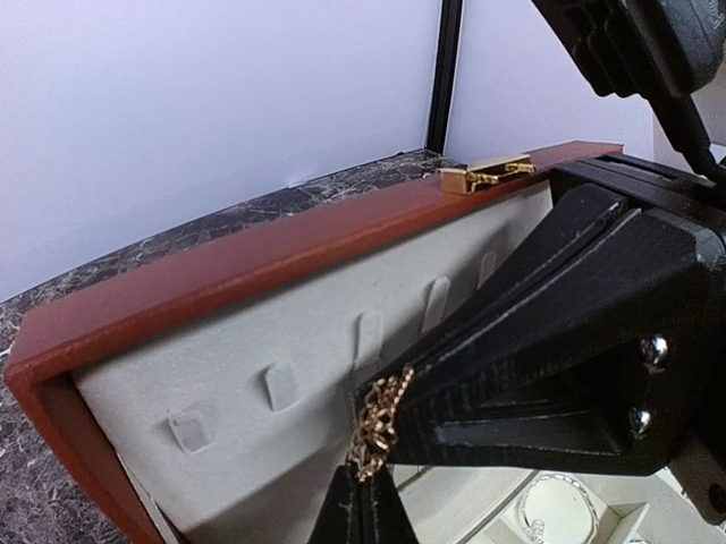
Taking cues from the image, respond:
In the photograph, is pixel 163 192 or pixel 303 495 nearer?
pixel 303 495

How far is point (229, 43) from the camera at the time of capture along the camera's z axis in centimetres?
43.7

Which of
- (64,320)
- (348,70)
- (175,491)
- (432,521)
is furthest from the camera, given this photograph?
(348,70)

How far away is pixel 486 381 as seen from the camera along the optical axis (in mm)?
69

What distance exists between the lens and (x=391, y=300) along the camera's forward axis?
0.103 metres

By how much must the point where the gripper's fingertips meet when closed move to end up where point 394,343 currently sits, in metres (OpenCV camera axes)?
(0.009, -0.034, 0.018)

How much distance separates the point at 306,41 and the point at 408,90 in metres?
0.261

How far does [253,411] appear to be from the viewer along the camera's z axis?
3.59 inches

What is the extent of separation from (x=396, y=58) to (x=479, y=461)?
2.333ft

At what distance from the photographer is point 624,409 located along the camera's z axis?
7.0cm

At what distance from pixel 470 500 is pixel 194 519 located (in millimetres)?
143

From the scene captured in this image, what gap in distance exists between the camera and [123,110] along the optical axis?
1.274 ft

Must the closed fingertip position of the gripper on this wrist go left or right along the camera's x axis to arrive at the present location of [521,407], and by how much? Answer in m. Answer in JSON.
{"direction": "right", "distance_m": 0.039}

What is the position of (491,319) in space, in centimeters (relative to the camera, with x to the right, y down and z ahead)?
(2.8, 0.9, 7.5)

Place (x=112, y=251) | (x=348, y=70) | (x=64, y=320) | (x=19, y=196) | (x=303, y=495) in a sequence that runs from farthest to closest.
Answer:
(x=348, y=70) > (x=112, y=251) > (x=19, y=196) > (x=303, y=495) > (x=64, y=320)

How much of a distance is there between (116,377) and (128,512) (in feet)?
0.096

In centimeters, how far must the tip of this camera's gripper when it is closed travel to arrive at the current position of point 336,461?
2.8

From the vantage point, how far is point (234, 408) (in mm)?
87

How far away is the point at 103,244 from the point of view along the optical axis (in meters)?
0.448

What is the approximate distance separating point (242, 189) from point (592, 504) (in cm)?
57.5

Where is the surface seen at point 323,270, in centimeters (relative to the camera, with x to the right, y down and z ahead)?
(-0.7, -0.1, 8.7)

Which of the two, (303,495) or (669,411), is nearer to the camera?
(669,411)

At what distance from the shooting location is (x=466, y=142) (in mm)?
773

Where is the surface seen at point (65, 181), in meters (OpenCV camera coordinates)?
(-0.351, -0.112, 0.376)

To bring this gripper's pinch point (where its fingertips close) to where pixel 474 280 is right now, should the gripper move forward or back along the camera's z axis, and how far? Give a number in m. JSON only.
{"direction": "forward", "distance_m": 0.030}

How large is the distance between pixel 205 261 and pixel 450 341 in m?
0.053

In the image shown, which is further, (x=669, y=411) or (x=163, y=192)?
(x=163, y=192)
